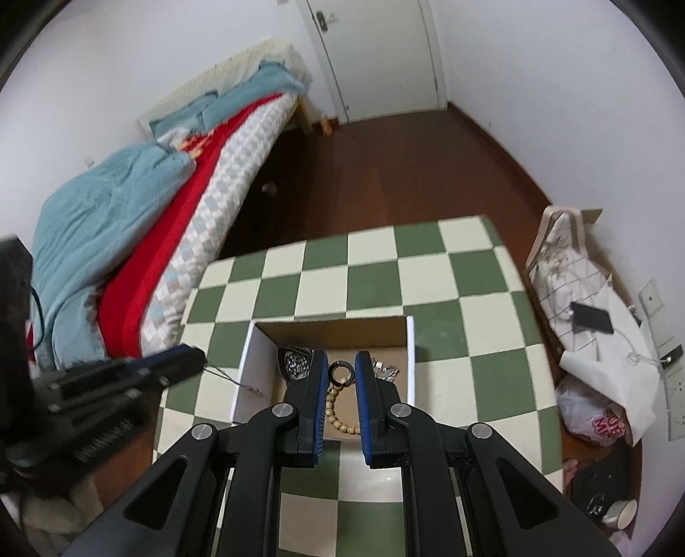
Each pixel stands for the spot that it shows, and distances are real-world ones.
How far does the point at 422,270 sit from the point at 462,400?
183 mm

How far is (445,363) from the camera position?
0.902 feet

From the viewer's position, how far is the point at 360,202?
3.895 feet

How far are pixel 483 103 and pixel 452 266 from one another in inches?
58.59

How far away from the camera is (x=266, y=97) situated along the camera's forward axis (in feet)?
4.238

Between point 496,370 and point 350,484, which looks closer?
point 350,484

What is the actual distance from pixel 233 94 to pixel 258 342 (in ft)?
6.209

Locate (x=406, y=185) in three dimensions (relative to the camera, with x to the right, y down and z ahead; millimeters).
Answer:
(318, -513, 1182)

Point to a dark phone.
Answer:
[590,319]

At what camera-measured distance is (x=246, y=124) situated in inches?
40.65

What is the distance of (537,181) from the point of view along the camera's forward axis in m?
0.867

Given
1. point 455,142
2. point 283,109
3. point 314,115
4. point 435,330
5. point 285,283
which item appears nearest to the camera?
point 435,330

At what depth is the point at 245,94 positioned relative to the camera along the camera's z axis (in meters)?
1.318

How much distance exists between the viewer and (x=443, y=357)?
27.9cm

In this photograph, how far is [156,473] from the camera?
0.139 ft

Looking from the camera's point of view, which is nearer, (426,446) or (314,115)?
(426,446)

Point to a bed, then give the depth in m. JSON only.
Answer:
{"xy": [180, 223], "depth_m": 0.579}

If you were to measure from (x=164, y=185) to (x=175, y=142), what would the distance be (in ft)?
3.793

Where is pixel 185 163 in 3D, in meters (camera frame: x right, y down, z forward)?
(-0.537, -0.442, 0.720)
